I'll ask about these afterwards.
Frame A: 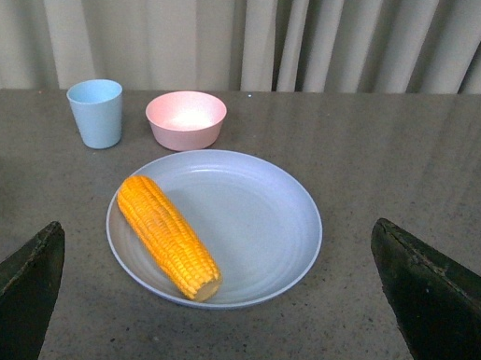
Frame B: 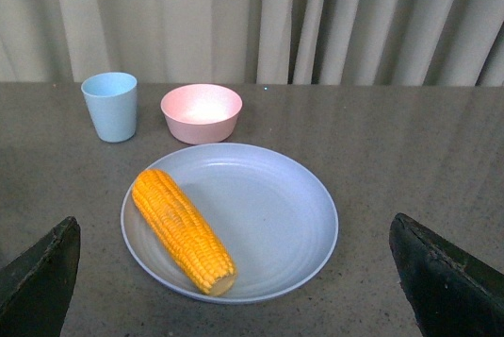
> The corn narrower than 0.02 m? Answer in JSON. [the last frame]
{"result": false}
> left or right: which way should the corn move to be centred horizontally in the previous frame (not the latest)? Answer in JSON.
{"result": "right"}
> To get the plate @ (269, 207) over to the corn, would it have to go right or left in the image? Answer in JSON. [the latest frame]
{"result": "left"}
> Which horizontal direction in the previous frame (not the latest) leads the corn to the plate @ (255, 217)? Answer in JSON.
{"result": "right"}
